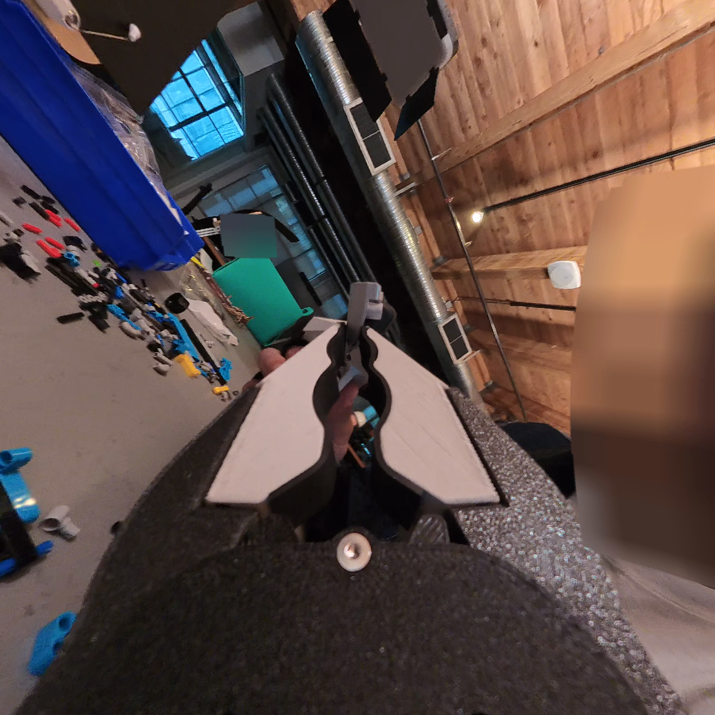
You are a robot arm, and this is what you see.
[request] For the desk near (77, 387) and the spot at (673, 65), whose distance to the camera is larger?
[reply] spot at (673, 65)
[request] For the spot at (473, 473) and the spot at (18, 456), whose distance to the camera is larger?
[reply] spot at (18, 456)
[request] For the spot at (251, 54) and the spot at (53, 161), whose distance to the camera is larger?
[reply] spot at (251, 54)
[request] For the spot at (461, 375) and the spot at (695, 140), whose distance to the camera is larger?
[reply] spot at (461, 375)
